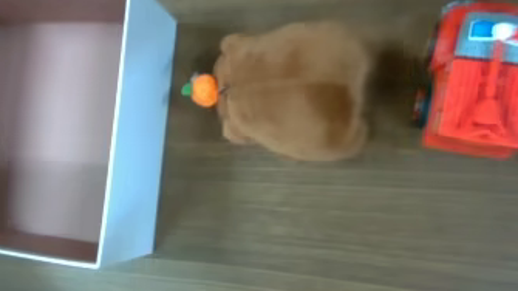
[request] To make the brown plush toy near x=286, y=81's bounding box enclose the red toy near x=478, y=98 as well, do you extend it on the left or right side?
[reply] Right
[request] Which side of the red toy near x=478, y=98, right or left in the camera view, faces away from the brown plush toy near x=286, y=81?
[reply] Right
